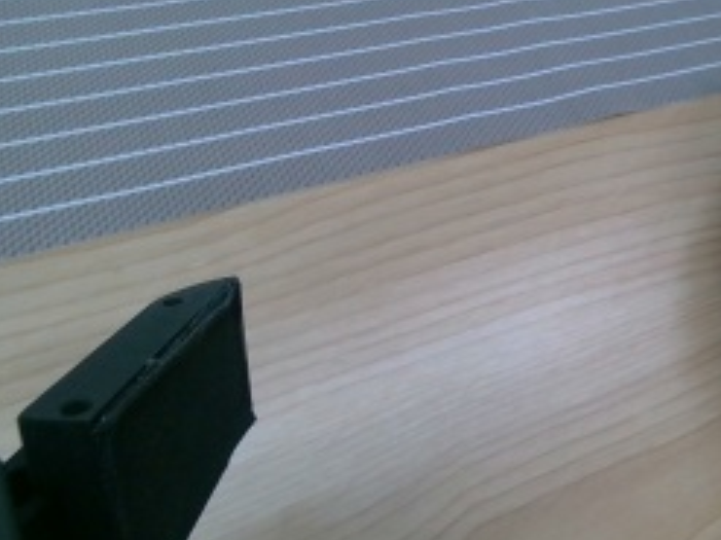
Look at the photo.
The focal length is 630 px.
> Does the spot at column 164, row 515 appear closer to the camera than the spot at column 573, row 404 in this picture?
Yes.
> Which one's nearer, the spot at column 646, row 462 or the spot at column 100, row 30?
The spot at column 646, row 462.
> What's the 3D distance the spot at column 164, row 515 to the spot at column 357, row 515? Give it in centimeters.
Roughly 7.3 centimeters.
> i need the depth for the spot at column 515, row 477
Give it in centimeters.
Roughly 14.5 centimeters.
